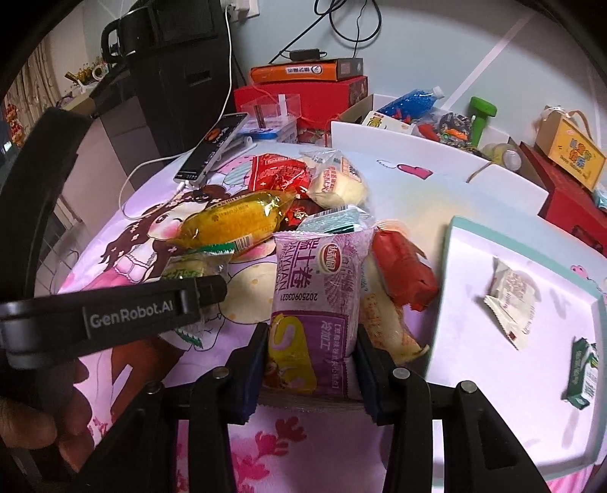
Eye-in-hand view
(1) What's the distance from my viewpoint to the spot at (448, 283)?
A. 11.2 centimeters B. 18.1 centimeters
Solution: B
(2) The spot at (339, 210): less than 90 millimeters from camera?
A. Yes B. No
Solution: B
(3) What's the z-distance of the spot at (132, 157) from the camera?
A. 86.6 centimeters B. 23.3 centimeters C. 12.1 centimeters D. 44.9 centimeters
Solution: D
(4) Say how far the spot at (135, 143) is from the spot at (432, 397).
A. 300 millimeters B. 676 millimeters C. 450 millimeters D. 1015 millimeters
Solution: B
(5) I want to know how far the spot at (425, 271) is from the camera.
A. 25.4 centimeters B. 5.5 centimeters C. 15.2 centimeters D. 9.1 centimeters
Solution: C
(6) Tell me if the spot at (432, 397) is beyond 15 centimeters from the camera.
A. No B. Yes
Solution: A
